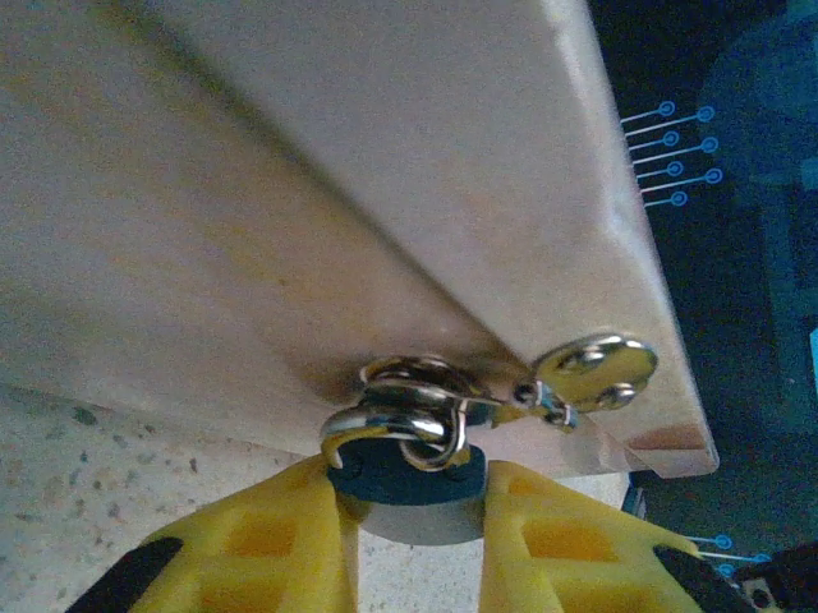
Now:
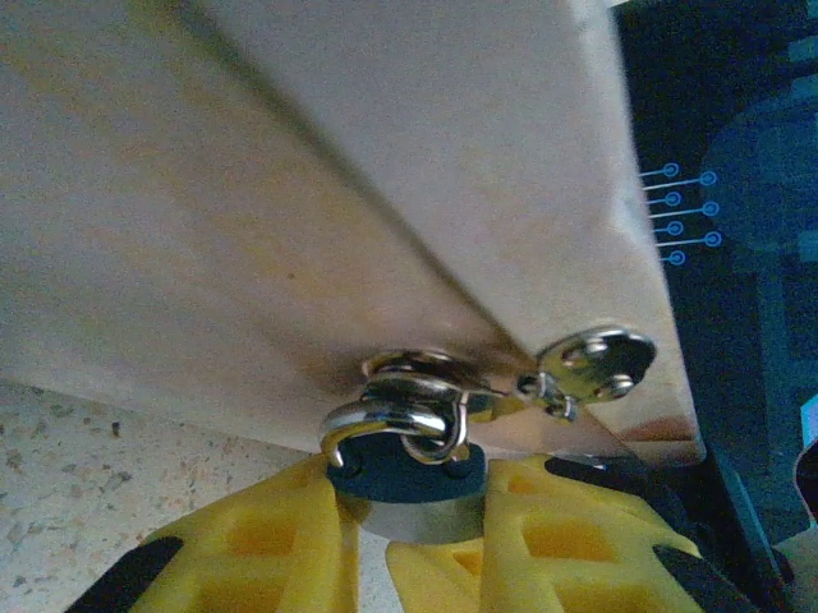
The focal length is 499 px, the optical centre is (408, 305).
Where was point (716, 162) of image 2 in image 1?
[713, 96]
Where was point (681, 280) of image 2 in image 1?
[685, 219]
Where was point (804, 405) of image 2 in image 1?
[813, 332]
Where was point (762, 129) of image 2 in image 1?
[759, 56]
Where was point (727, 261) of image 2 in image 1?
[729, 196]
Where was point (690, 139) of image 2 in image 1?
[685, 74]
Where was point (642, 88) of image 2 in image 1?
[632, 25]
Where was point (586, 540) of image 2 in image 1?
on the gripper
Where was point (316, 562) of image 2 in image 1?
on the gripper
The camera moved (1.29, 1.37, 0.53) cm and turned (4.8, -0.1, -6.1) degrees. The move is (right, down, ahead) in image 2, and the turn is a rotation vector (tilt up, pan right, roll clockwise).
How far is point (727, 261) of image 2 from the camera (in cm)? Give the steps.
Same point in image 1: (729, 196)
Lens distortion: small
Without the rotation = (729, 196) rotated by (-4.8, 0.1, 6.1) degrees = (734, 273)
Shift in y = 273 − 261 = 12 px
Pixels from centre = 273 − 305 = -32 px
Depth = (focal length × move down − pixels from centre × move ahead) / shift = (499 × 1.37 − (-32) × 0.53) / 12 = (683.63 − (-16.96)) / 12 = 700.59 / 12 = 58.4 cm
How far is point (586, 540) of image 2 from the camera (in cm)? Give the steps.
Same point in image 1: it moves with the camera, so can't triangulate
Estimated depth ≈ 6.9 cm
